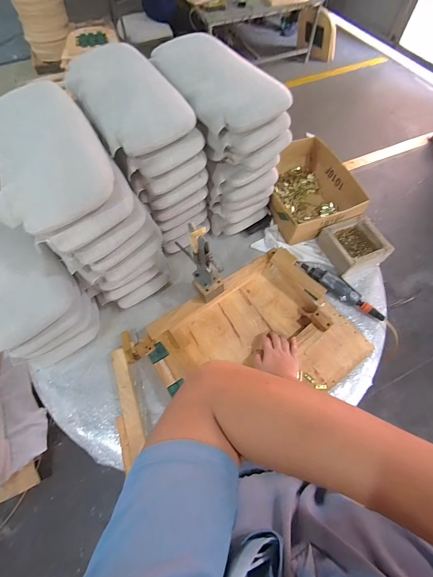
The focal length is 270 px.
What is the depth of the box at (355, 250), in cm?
89.6
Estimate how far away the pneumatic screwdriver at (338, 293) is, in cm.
85.0
